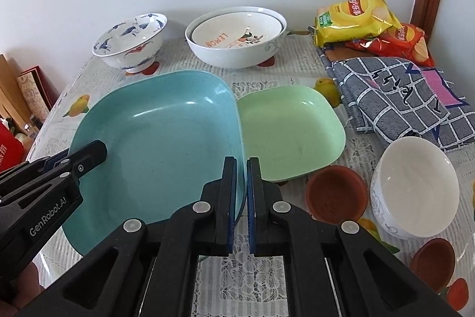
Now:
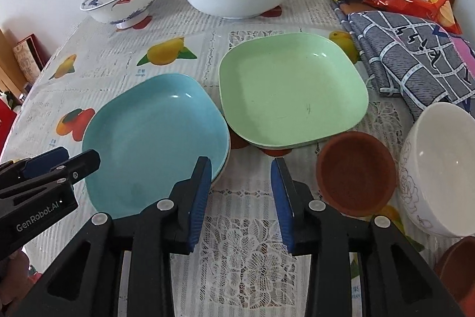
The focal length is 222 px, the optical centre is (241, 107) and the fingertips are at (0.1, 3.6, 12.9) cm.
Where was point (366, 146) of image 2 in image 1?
[344, 176]
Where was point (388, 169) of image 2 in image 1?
[362, 192]
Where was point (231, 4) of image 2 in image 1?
[232, 58]
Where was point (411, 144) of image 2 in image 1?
[377, 173]
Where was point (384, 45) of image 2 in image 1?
[360, 91]
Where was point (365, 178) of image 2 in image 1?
[344, 200]
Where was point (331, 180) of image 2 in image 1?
[317, 202]
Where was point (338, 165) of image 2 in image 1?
[322, 191]
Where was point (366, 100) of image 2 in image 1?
[344, 139]
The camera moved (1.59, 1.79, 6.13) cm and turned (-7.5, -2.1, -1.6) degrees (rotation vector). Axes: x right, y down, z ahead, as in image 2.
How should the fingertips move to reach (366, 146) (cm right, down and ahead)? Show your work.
In image 1: (344, 176)
Lens distortion: too large to triangulate
Estimated depth ~ 16.6 cm
Right of the camera ~ 10.7 cm
Down from the camera ~ 3.3 cm
Offset = (right, down, depth) - fingertips = (10.7, 3.3, 16.6) - (0.1, 3.6, 12.9) = (10.6, -0.3, 3.7) cm
Between the fingers? no
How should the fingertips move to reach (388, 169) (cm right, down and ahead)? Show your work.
In image 1: (362, 192)
Lens distortion: too large to triangulate
Estimated depth ~ 14.8 cm
Right of the camera ~ 12.0 cm
Down from the camera ~ 5.0 cm
Offset = (right, down, depth) - fingertips = (12.0, 5.0, 14.8) - (0.1, 3.6, 12.9) = (11.9, 1.4, 1.9) cm
Between the fingers? no
